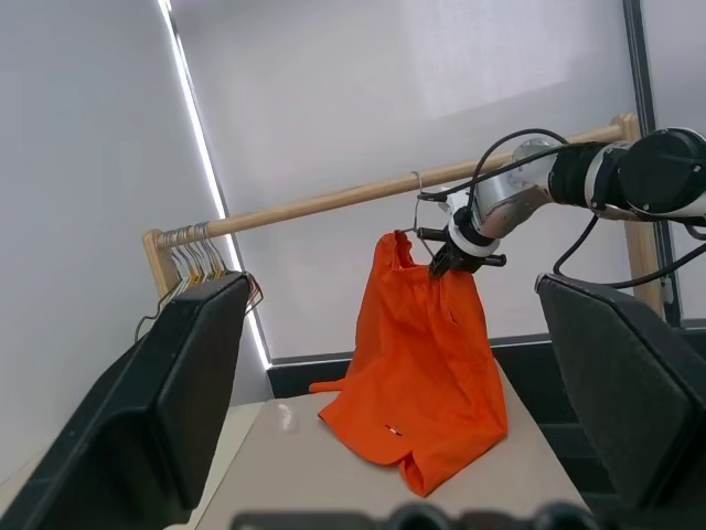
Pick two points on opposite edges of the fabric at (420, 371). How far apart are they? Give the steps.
True span ≈ 25.7 cm
Opposite edges: (367, 459), (474, 285)
Apparent span = √((474 − 367)² + (459 − 285)²) = 204 px
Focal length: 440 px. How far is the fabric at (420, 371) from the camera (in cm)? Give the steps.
Depth = focal length × true span / apparent span = 440 × 25.7 / 204 = 55.4 cm
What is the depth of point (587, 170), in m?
0.38
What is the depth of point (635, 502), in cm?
7.0
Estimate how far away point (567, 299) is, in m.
0.09
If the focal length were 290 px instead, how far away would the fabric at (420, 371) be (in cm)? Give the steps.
Depth = focal length × true span / apparent span = 290 × 25.7 / 204 = 36.5 cm
